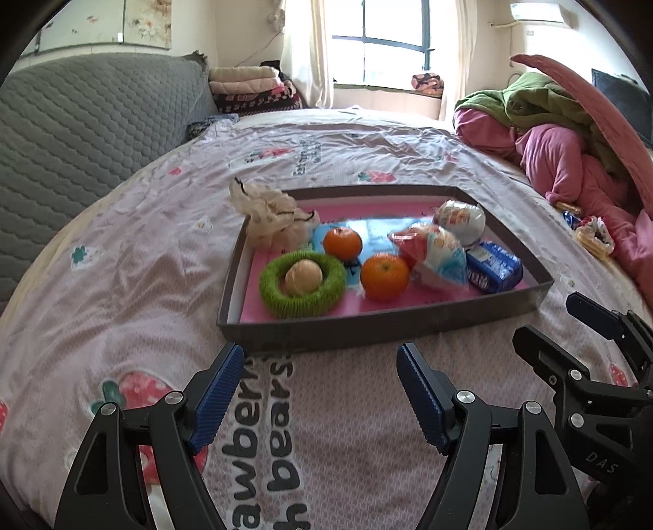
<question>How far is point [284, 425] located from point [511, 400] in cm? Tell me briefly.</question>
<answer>roughly 15.9 centimetres</answer>
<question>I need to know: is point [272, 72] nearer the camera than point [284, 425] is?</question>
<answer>No.</answer>
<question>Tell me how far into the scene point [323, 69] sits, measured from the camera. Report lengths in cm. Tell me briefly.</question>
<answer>About 182.4 centimetres.</answer>
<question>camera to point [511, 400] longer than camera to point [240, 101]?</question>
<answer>No.</answer>
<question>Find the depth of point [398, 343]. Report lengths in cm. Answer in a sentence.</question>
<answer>Its depth is about 17.7 centimetres.</answer>
